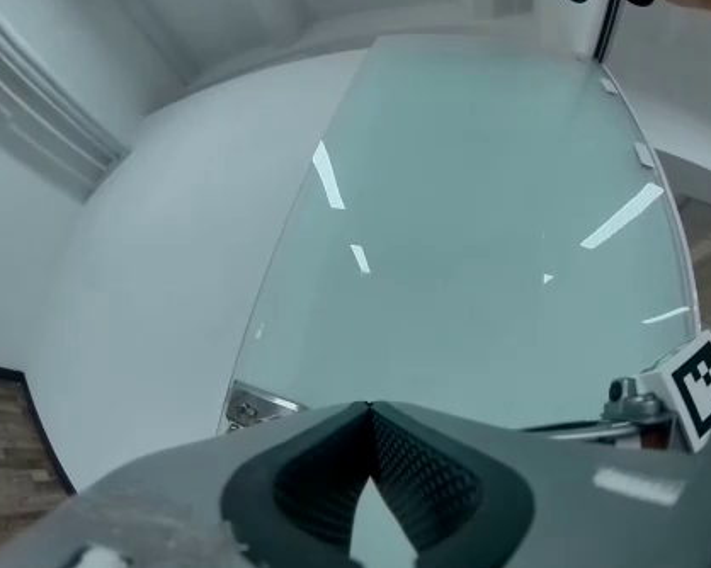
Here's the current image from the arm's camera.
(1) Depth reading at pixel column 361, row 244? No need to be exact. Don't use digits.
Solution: Four hundred eighty-three millimetres.
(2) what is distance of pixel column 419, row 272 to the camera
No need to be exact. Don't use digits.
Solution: Four hundred thirty-eight millimetres.
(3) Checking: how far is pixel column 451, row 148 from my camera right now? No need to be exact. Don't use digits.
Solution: Five hundred two millimetres.
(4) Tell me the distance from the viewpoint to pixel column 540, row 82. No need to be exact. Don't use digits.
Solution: Five hundred ten millimetres.
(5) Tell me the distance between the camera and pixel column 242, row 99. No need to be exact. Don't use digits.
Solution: Nine hundred seventy-two millimetres.
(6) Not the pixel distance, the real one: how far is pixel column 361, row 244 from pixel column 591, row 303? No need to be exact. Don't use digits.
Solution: Four hundred twenty-seven millimetres.
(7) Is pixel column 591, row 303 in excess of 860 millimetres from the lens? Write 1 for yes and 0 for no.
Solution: 0
